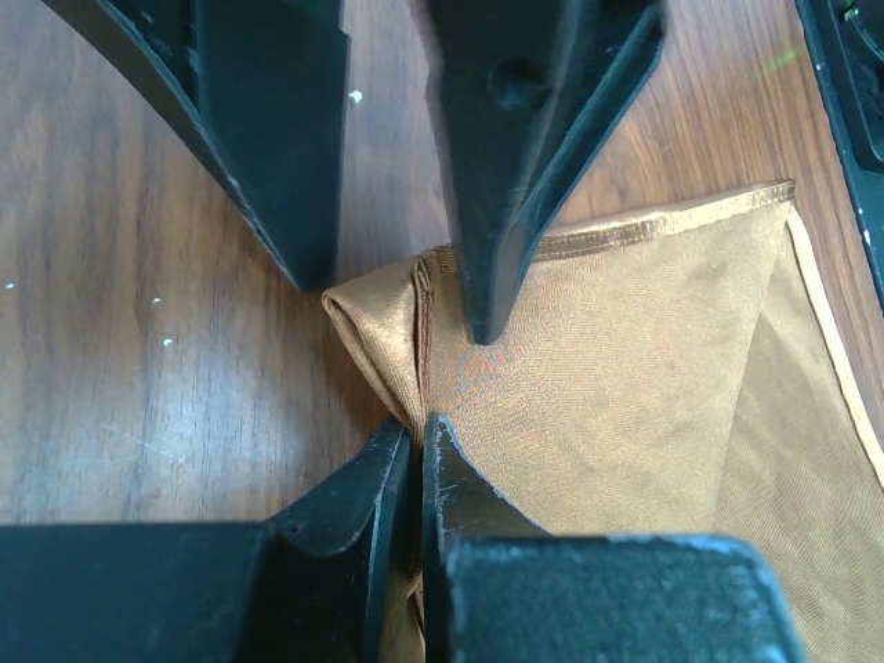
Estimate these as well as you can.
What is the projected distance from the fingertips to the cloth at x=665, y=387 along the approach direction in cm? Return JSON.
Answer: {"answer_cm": 4.1}
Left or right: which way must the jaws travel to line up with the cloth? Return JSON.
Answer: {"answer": "right"}
